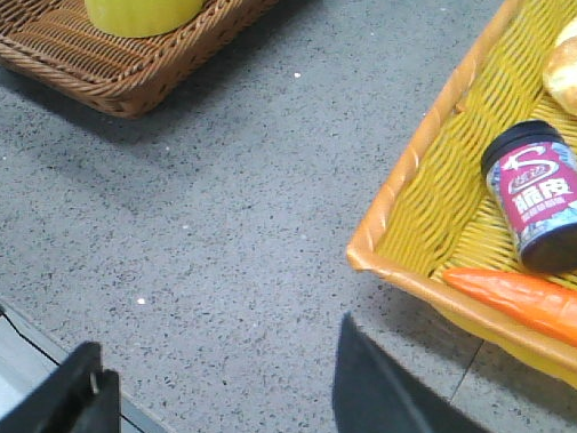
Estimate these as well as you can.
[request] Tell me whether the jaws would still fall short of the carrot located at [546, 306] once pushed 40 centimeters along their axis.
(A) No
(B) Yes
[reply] A
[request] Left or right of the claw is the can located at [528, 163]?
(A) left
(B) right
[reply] B
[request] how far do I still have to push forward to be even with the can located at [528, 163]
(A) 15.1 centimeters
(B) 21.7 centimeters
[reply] B
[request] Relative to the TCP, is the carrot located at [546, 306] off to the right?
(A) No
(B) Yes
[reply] B
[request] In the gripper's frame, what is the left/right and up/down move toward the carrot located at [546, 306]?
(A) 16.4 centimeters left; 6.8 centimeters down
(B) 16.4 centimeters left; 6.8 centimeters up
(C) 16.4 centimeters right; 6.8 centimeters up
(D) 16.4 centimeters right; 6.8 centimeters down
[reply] D
